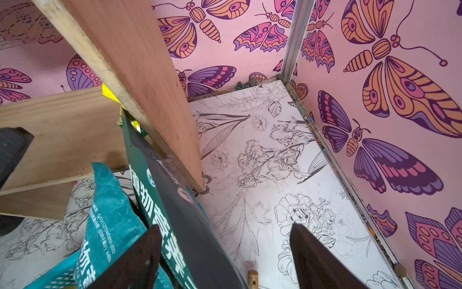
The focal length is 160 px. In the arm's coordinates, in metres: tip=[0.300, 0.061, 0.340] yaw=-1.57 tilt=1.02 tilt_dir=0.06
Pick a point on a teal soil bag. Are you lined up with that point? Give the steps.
Teal soil bag: at (116, 227)
Going straight down, the gripper lands at: (241, 245)
Offset right in the image: about -0.153 m
Offset up in the image: about 0.014 m
Image right, in the arm's axes = (cos(yaw), sin(yaw)) = (cos(-1.57), sin(-1.57)) = (0.001, -1.000)
Image up, in the arm's axes = (-sin(yaw), cos(yaw)) = (1.000, 0.001)
Move = offset right * image right + offset up * image up = -0.153 * (0.001, -1.000) + 0.014 * (1.000, 0.001) = (0.014, 0.153) m
New position = tip + move = (0.300, 0.061) + (0.014, 0.153) = (0.314, 0.214) m
Distance to move = sqrt(0.014^2 + 0.153^2) = 0.154 m
Lined up (within 0.02 m)? 0.154 >= 0.02, so no
